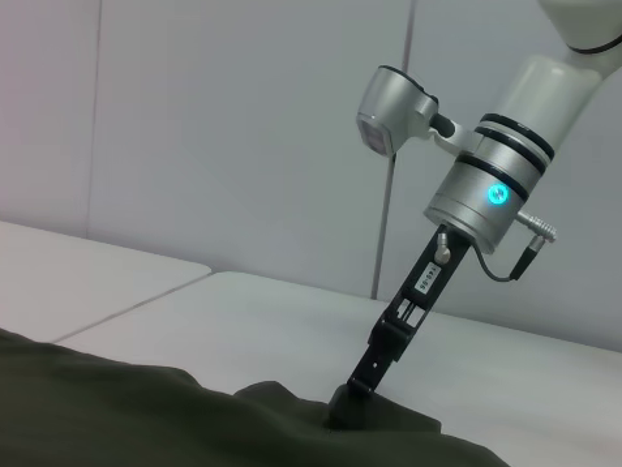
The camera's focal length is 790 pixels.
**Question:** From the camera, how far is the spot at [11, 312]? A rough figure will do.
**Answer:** 69 centimeters

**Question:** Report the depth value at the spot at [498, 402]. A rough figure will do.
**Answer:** 63 centimeters

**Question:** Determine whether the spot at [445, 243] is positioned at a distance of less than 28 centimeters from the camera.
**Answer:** no

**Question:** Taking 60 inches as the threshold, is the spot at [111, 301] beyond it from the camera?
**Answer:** no

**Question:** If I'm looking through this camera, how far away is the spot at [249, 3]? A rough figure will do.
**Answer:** 84 centimeters

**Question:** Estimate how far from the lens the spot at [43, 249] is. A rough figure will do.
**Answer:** 89 centimeters

